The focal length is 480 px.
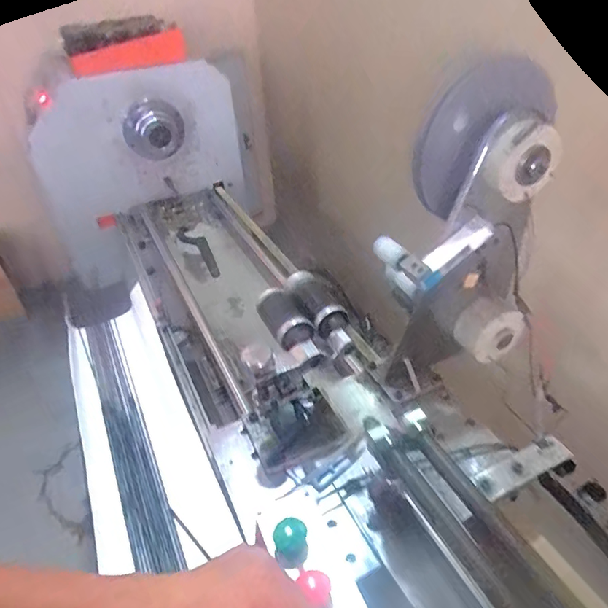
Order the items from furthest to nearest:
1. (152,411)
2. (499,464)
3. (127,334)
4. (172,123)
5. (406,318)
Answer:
(172,123) > (152,411) > (127,334) > (406,318) > (499,464)

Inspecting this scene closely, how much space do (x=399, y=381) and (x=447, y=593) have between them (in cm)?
31.7

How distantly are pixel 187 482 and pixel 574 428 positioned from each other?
0.948m

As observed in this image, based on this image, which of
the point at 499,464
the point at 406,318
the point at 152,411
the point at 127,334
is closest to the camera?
the point at 499,464

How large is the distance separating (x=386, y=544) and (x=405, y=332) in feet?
1.060

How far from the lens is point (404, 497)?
2.011 ft

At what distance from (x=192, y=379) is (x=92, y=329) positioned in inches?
9.20

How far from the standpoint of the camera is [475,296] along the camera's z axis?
31.23 inches

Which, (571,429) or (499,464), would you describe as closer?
(499,464)

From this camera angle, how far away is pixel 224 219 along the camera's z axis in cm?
151.9

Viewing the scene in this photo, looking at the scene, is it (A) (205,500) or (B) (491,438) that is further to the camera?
(A) (205,500)

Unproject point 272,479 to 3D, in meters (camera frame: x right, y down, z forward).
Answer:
(-0.047, 0.258, 0.701)

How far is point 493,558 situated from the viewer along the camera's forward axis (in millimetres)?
576

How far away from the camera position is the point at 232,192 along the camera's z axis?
194.6 centimetres

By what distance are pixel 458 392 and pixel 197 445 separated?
71.0 cm

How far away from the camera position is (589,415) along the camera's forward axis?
104.8cm

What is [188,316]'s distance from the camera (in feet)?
4.072

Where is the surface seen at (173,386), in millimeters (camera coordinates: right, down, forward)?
(-323, 203, 1175)

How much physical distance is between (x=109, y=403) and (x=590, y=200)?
96.9 centimetres

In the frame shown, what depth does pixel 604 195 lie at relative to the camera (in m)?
0.904

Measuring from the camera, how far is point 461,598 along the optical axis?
55.0cm

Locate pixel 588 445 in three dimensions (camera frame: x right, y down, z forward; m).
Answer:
(0.636, 0.315, 1.063)
